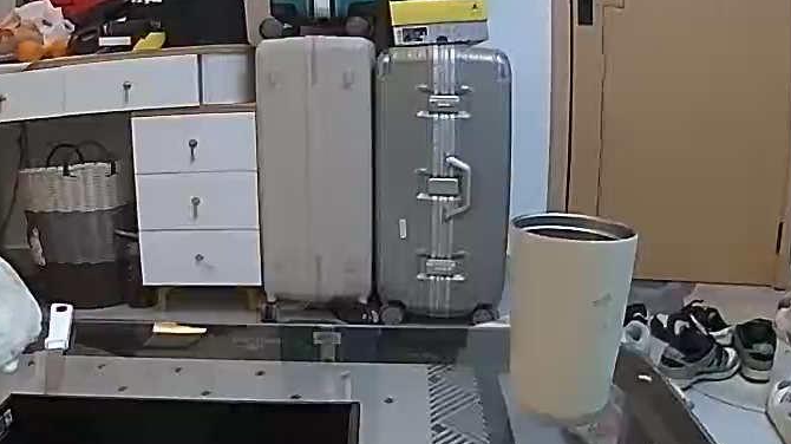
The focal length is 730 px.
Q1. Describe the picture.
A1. A cream tumbler stands on a glass table in a room with two large suitcases, a white-drawered desk, a woven basket, and shoes near a wooden door.

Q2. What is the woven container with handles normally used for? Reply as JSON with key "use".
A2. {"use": "holding laundry or other household items"}

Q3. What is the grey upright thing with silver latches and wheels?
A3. A hard-shell suitcase

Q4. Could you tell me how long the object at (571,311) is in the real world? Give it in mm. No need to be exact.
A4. 140 mm.

